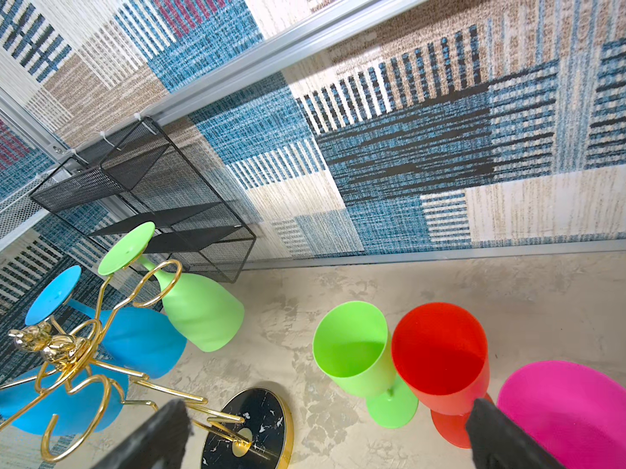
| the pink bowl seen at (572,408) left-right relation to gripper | right |
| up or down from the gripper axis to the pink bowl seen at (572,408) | down |
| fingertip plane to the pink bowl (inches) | 3.5 |
